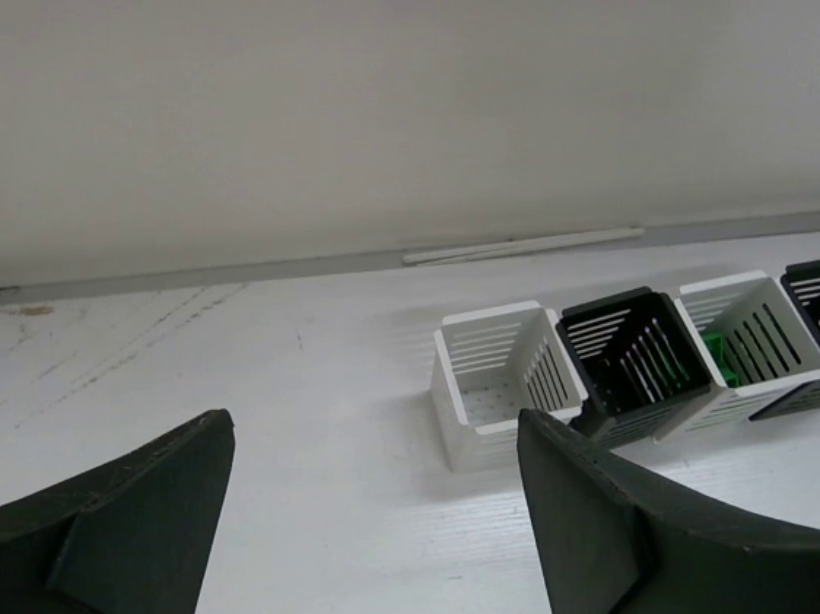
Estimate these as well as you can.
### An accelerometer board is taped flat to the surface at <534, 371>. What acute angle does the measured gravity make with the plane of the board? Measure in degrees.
0

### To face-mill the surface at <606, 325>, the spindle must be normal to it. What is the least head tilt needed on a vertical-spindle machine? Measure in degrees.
90

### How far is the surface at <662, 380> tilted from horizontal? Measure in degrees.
89

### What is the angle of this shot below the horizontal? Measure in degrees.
58

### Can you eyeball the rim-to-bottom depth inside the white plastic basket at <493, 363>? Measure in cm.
10.5

